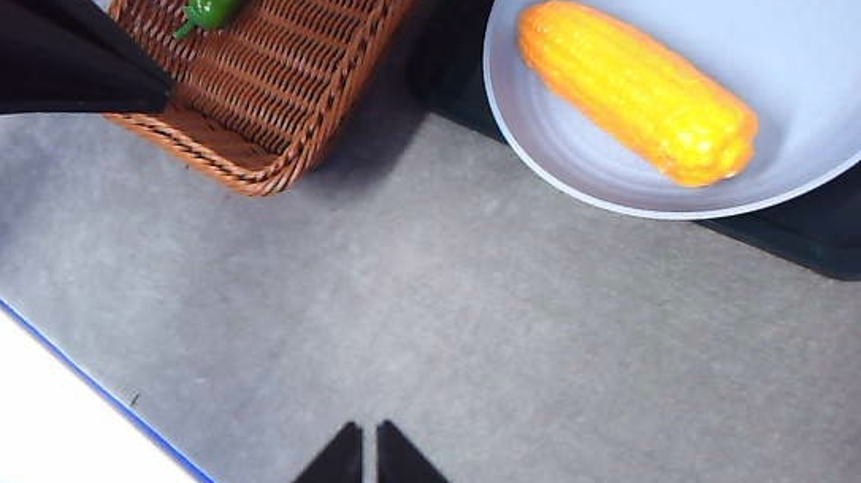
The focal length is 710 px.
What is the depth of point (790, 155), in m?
0.324
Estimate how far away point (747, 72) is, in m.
0.346
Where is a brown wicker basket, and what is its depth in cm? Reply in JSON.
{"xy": [267, 89], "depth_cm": 45.7}
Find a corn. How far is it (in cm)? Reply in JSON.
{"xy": [627, 81], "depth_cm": 32.4}
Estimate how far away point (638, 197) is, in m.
0.339
